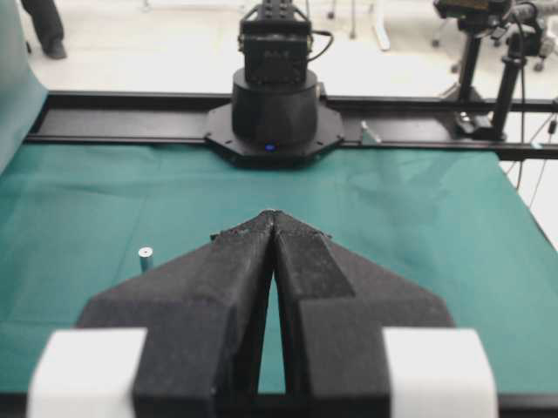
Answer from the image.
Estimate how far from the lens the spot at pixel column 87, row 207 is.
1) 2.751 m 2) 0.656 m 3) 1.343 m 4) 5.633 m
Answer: 2
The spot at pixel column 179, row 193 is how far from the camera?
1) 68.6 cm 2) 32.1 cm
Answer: 1
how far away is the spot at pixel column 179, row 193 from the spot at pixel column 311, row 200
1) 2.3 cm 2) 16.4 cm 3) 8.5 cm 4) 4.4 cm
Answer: 2
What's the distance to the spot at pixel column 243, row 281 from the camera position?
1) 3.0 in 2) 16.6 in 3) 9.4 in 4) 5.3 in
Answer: 1
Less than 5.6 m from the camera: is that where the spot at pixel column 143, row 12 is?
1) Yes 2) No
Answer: 1
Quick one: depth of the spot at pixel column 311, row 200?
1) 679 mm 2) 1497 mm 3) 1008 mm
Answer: 1
